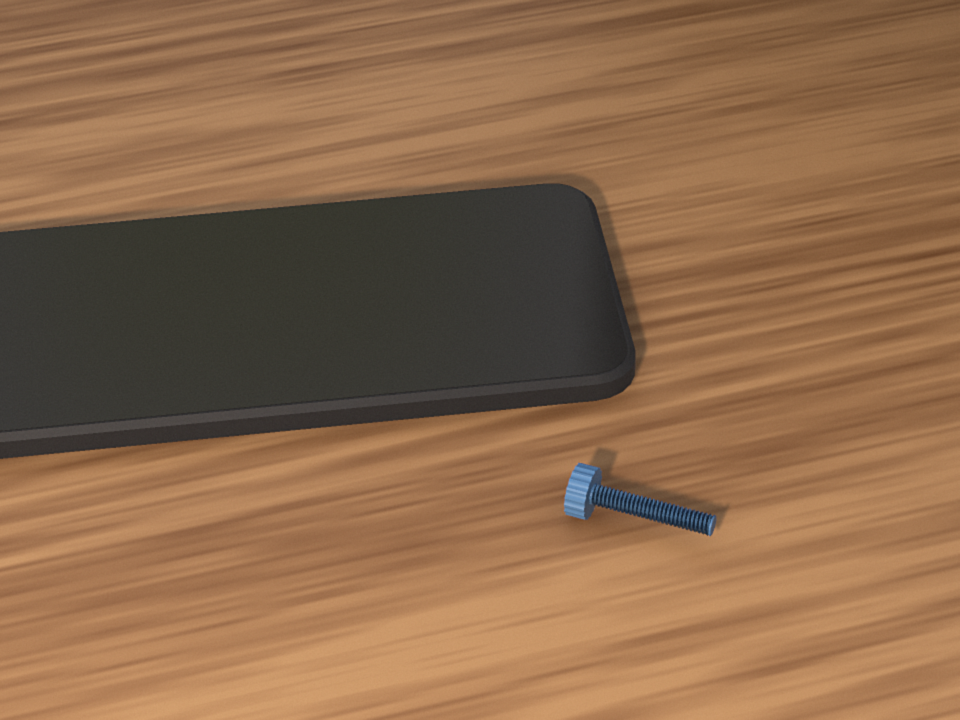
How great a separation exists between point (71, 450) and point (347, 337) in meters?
0.070

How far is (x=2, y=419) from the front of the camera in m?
0.572

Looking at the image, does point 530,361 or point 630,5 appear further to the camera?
point 630,5

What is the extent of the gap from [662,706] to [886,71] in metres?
0.240

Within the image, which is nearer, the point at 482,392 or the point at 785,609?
the point at 785,609

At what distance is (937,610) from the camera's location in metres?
0.536

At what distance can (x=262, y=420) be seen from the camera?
1.887 feet

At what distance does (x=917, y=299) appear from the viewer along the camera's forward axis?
2.015 ft

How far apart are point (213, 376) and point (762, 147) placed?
169 millimetres

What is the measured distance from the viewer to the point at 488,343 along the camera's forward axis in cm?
59.1

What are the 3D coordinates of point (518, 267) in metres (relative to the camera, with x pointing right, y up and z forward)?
(0.009, 0.023, 0.612)

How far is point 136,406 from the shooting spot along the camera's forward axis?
1.887 ft

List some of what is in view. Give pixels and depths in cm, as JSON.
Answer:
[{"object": "bolt", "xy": [594, 494], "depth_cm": 55.3}]

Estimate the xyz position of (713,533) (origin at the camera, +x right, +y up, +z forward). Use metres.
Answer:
(0.052, -0.038, 0.554)

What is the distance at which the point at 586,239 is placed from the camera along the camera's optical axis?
2.034 ft

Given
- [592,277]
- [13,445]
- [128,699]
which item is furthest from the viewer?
[592,277]

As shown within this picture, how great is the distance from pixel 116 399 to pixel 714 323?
0.145 meters

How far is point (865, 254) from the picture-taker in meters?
0.628
